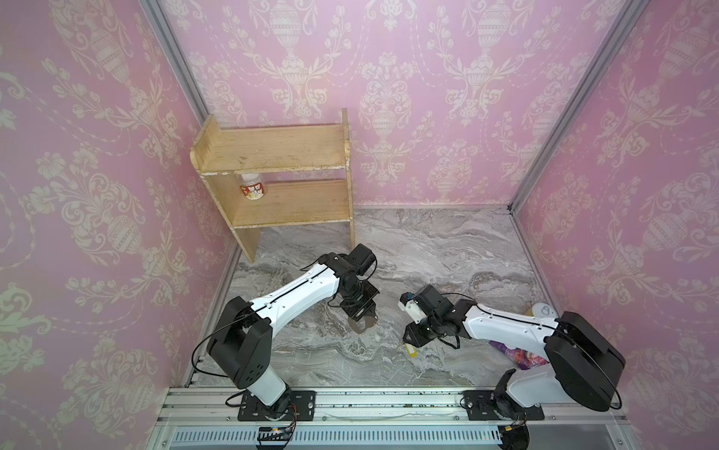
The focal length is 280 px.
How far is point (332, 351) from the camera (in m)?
0.84
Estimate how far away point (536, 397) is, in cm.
57.4
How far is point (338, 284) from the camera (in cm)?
59.0
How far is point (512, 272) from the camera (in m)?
1.03
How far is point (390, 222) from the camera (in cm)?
118.7
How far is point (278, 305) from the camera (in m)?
0.48
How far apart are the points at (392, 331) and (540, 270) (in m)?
0.65
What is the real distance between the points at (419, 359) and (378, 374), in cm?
12.8
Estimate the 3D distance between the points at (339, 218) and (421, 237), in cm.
39.5
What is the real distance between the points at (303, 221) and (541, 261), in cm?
92.1
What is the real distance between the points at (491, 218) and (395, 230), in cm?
42.2
